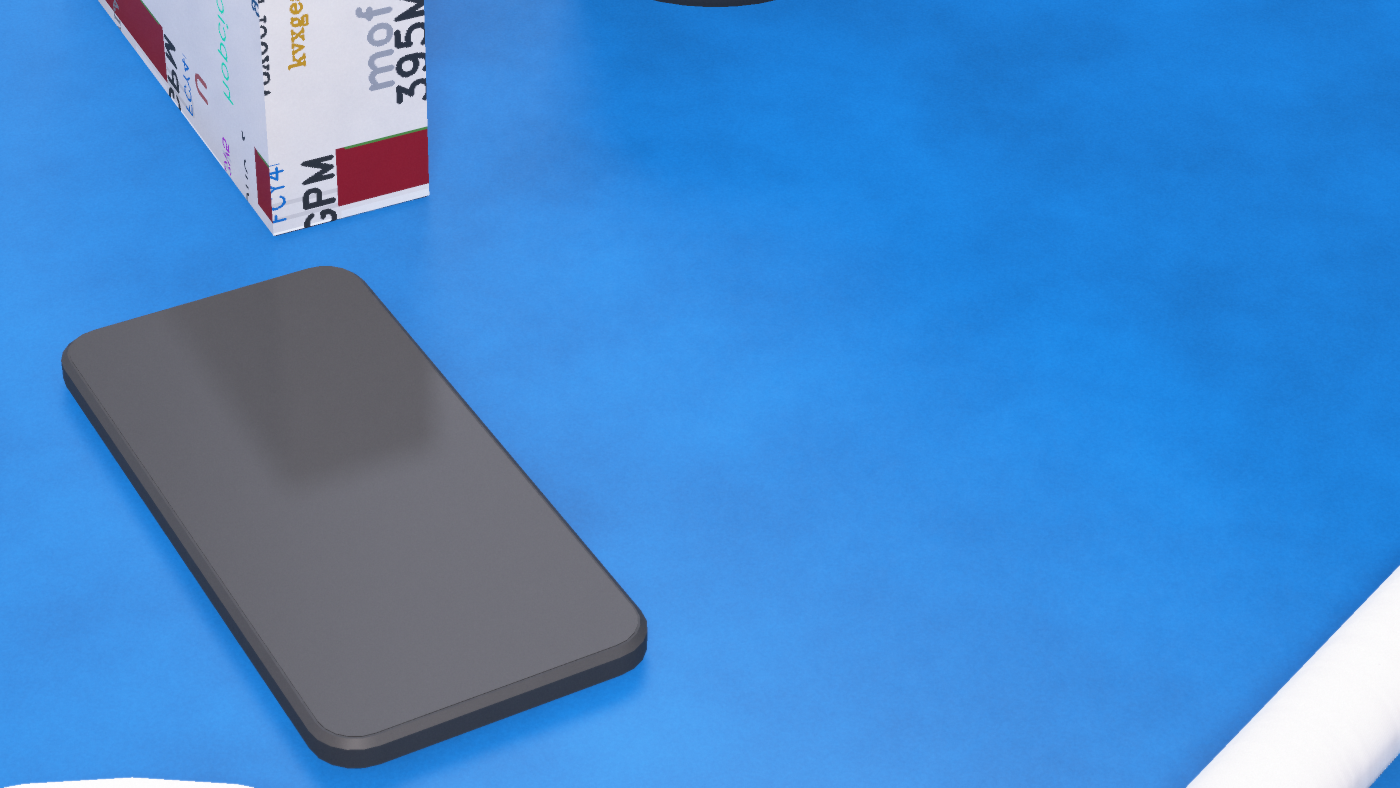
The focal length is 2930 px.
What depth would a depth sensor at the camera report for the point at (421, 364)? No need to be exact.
66 centimeters, roughly.

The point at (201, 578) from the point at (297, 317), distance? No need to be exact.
9 centimeters or so.

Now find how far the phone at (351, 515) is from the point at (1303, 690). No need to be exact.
I get 20 centimeters.

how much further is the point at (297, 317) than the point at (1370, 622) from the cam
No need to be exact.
10 centimeters behind.

